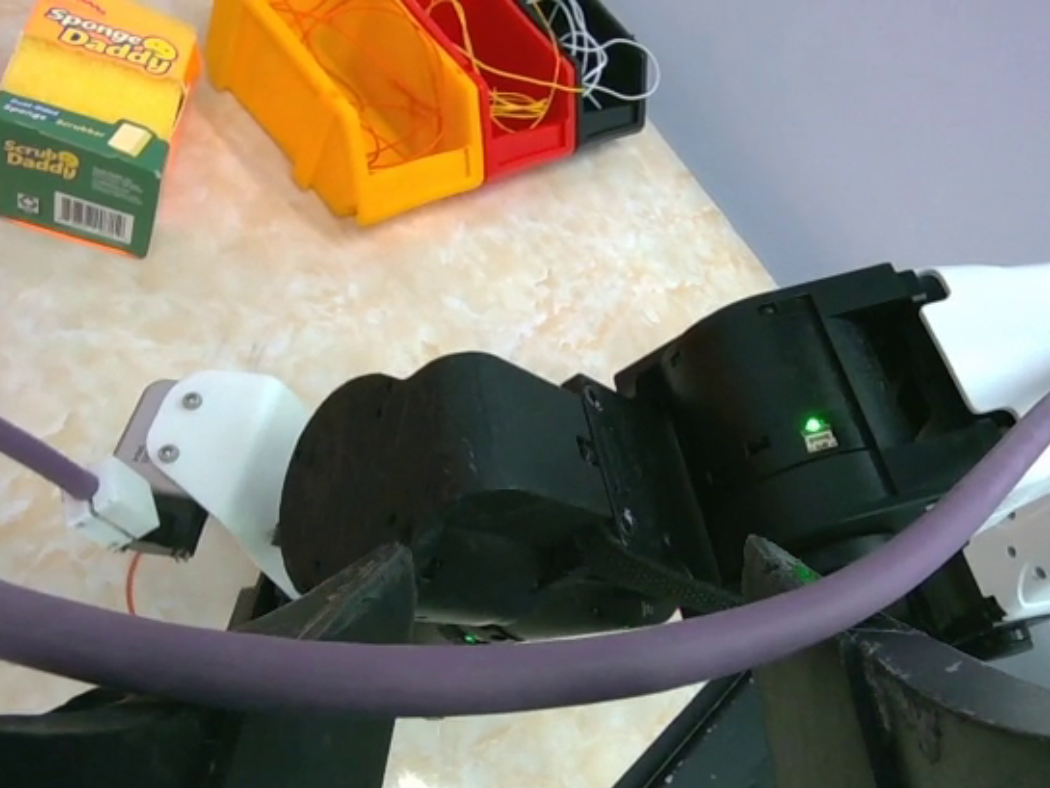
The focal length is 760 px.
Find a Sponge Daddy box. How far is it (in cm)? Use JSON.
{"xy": [101, 76], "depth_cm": 37.7}
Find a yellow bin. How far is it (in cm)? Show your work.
Pixel: (403, 101)
Edges: (249, 112), (480, 112)
Span in the image = 480 - 249 = 231 px
Physical span: about 15.4 cm
Depth = focal length * physical span / span in the image = 760 * 15.4 / 231 = 50.7 cm
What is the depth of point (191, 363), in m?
0.405
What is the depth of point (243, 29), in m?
0.461
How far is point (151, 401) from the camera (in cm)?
23.2
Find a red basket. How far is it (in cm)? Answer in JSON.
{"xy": [507, 39], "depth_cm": 61.1}
